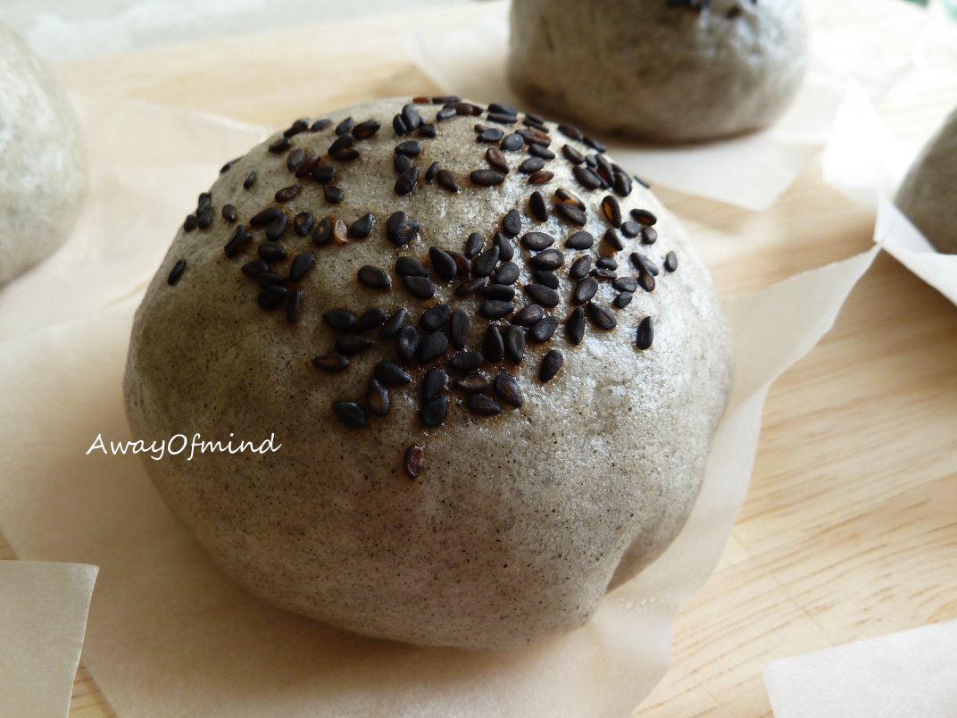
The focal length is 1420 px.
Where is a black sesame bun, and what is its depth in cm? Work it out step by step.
Pixel: (433, 373)
Opposite edges: (133, 330), (716, 416)
Span in the image = √((716 − 133)² + (416 − 330)²) = 589 px
Actual span ≈ 6.4 cm
Depth = focal length × actual span / span in the image = 1420 × 6.4 / 589 = 15.4 cm
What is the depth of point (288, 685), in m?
0.16
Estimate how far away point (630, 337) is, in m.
0.16
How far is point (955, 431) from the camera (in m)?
0.20
